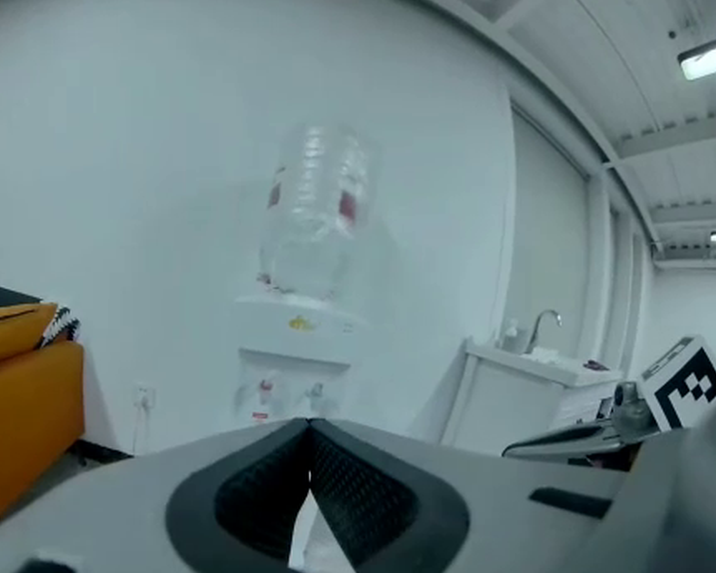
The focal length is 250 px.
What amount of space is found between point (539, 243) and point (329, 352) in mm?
1697

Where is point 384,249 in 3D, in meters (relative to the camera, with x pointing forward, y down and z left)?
(0.980, -0.142, -0.104)

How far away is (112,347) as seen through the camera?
1.966 feet

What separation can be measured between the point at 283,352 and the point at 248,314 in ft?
0.347

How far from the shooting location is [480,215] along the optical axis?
3.918 ft

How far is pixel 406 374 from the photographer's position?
1.030 metres

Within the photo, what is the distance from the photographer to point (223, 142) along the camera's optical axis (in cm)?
74.9

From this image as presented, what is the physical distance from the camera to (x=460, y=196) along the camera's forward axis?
1142mm

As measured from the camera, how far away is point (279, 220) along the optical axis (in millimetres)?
552

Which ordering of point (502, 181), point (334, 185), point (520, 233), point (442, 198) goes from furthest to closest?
point (520, 233)
point (502, 181)
point (442, 198)
point (334, 185)

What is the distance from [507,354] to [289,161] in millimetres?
1046

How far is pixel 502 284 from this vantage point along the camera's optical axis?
1.259m

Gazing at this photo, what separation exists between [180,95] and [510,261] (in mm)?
1697

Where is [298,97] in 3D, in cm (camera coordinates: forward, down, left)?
(85.2, -76.3, 20.7)

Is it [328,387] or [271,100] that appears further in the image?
[271,100]

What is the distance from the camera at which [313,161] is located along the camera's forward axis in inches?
22.51

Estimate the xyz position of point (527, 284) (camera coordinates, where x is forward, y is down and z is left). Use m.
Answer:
(1.487, -0.017, -1.067)

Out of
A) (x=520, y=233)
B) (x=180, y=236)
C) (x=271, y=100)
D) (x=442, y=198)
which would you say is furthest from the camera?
(x=520, y=233)

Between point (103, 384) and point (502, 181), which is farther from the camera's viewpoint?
point (502, 181)

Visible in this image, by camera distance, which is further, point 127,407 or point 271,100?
point 271,100

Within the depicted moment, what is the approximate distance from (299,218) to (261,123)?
565mm

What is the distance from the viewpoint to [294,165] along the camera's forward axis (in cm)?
57.0

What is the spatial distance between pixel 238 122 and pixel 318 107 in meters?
0.322
